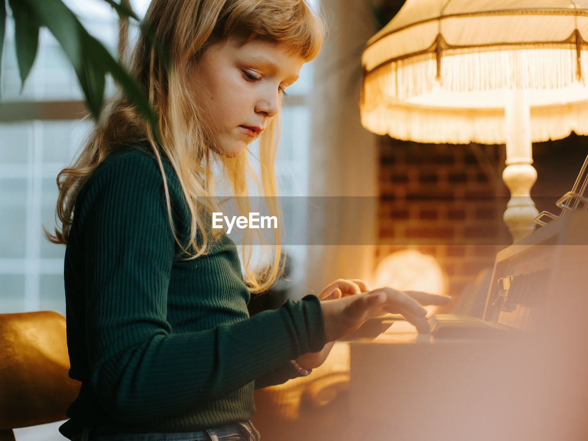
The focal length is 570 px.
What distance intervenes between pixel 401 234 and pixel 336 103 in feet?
2.50

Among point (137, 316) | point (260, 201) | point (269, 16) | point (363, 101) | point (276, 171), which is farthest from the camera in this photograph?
point (276, 171)

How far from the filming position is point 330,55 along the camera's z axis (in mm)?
2771

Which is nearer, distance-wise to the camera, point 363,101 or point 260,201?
point 260,201

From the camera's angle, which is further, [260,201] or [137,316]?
[260,201]

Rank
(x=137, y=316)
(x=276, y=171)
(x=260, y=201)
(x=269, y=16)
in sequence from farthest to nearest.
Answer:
(x=276, y=171)
(x=260, y=201)
(x=269, y=16)
(x=137, y=316)

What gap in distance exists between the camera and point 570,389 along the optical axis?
1.95 ft

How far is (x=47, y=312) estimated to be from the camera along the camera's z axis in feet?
3.86

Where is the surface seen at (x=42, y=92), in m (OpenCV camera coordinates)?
(-1.19, -0.61, 2.69)

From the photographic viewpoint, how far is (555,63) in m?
1.18

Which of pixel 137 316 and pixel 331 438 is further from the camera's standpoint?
pixel 331 438

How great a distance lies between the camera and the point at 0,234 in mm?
2680

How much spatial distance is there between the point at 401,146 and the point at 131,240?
257 centimetres

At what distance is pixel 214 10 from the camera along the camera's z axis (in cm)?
75

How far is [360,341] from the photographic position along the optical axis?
2.26 feet

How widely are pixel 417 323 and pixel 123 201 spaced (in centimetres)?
36

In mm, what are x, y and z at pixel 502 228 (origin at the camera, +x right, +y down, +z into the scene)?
(1076, 43, 2918)

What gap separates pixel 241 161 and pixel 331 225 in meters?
1.70

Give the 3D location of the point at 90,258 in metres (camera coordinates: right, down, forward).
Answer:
(-0.22, 0.04, 0.61)

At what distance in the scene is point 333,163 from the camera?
2.70 metres

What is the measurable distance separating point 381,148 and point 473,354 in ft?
7.98

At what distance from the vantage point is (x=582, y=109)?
1.42 m

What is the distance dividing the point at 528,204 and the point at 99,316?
1000mm
